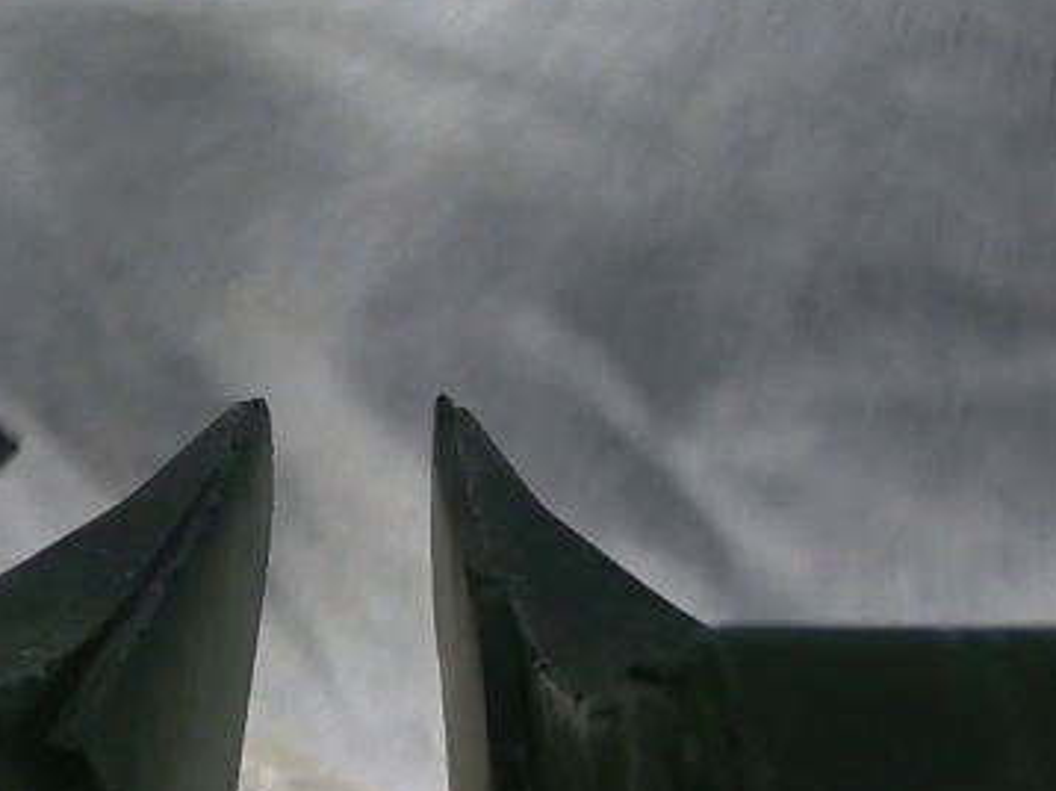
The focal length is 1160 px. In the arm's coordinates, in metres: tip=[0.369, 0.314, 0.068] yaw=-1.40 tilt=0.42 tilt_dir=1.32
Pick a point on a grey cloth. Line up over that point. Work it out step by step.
Grey cloth: at (328, 54)
Going straight down, the gripper lands at: (458, 242)
Offset right in the image ~ -0.021 m
Offset up in the image ~ 0.028 m
Image right, in the arm's axes = (cos(yaw), sin(yaw)) = (cos(-1.40), sin(-1.40)) = (0.170, -0.985)
Image up, in the arm's axes = (-sin(yaw), cos(yaw)) = (0.985, 0.170)
Move = offset right * image right + offset up * image up = -0.021 * (0.170, -0.985) + 0.028 * (0.985, 0.170) = (0.024, 0.025) m
Target = tip + move = (0.369, 0.314) + (0.024, 0.025) = (0.393, 0.339) m
Distance to move = sqrt(0.024**2 + 0.025**2) = 0.035 m
Already lined up (within 0.02 m)? 0.035 >= 0.02, so no
